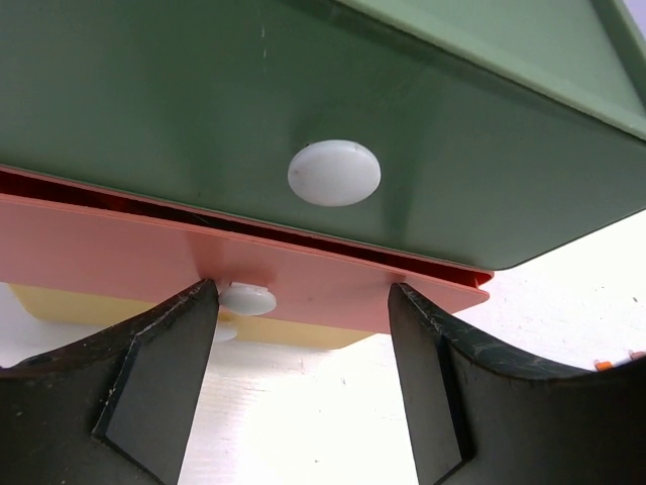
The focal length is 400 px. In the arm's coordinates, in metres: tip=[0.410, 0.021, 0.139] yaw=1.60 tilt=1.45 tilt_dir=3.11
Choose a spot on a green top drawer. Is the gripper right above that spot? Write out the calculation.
Green top drawer: pixel (506, 141)
Where the gripper would land: (301, 290)
Offset right in the image ≈ 0.013 m
Offset up in the image ≈ 0.003 m
Image right, in the arm's axes = (cos(yaw), sin(yaw)) = (cos(1.60), sin(1.60)) = (-0.029, 1.000)
Image up, in the arm's axes = (-sin(yaw), cos(yaw)) = (-1.000, -0.029)
Move = offset right × image right + offset up × image up = 0.013 × (-0.029, 1.000) + 0.003 × (-1.000, -0.029) = (-0.003, 0.013) m
Goal = tip + move = (0.410, 0.021) + (-0.003, 0.013) = (0.407, 0.034) m
Distance to move = √((-0.003)² + 0.013²) = 0.013 m
Lined up (within 0.02 m)? 0.013 < 0.02, so yes
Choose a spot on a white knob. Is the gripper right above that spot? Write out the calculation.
White knob: pixel (333, 172)
Where the gripper would land: (301, 290)
Offset right in the image ≈ -0.020 m (measured in the arm's xy plane; from this camera angle, the point appears right of the landing spot)
Offset up in the image ≈ -0.003 m
Image right, in the arm's axes = (cos(yaw), sin(yaw)) = (cos(1.60), sin(1.60)) = (-0.029, 1.000)
Image up, in the arm's axes = (-sin(yaw), cos(yaw)) = (-1.000, -0.029)
Move = offset right × image right + offset up × image up = -0.020 × (-0.029, 1.000) + (-0.003) × (-1.000, -0.029) = (0.004, -0.020) m
Goal = tip + move = (0.410, 0.021) + (0.004, -0.020) = (0.414, 0.001) m
Distance to move = √(0.004² + (-0.020)²) = 0.02040 m
Lined up (within 0.02 m)? 0.02040 ≥ 0.02, so no
